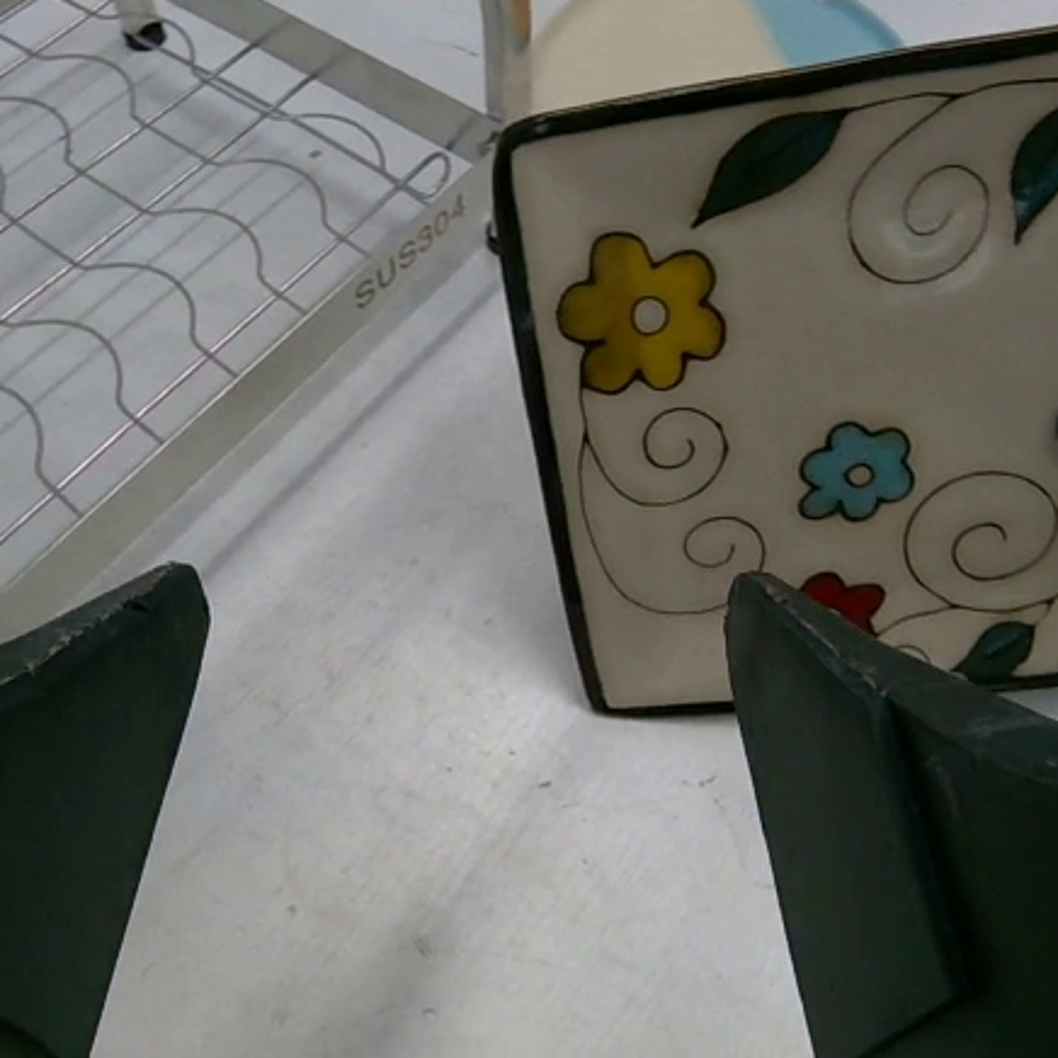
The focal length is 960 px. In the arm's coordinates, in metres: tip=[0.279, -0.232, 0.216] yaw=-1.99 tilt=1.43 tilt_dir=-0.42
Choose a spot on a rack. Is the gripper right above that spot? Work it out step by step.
Rack: pixel (78, 207)
Spot straight below the gripper: (483, 848)
Error right in the picture ~ -0.207 m
Error up in the picture ~ 0.300 m
Picture right, in the arm's axes = (cos(yaw), sin(yaw)) = (cos(-1.99), sin(-1.99)) = (-0.407, -0.913)
Picture up, in the arm's axes = (-sin(yaw), cos(yaw)) = (0.913, -0.407)
Move = error right * picture right + error up * picture up = -0.207 * (-0.407, -0.913) + 0.300 * (0.913, -0.407) = (0.358, 0.067) m
Target = tip + move = (0.279, -0.232) + (0.358, 0.067) = (0.637, -0.165) m
Distance to move = sqrt(0.358**2 + 0.067**2) = 0.364 m
Lined up (within 0.02 m)? 0.364 >= 0.02, so no
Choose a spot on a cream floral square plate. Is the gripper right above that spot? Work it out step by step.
Cream floral square plate: pixel (816, 299)
Spot straight below the gripper: (483, 848)
Error right in the picture ~ 0.092 m
Error up in the picture ~ 0.117 m
Picture right, in the arm's axes = (cos(yaw), sin(yaw)) = (cos(-1.99), sin(-1.99)) = (-0.407, -0.913)
Picture up, in the arm's axes = (-sin(yaw), cos(yaw)) = (0.913, -0.407)
Move = error right * picture right + error up * picture up = 0.092 * (-0.407, -0.913) + 0.117 * (0.913, -0.407) = (0.069, -0.132) m
Target = tip + move = (0.279, -0.232) + (0.069, -0.132) = (0.348, -0.364) m
Distance to move = sqrt(0.069**2 + (-0.132)**2) = 0.149 m
Lined up (within 0.02 m)? 0.149 >= 0.02, so no
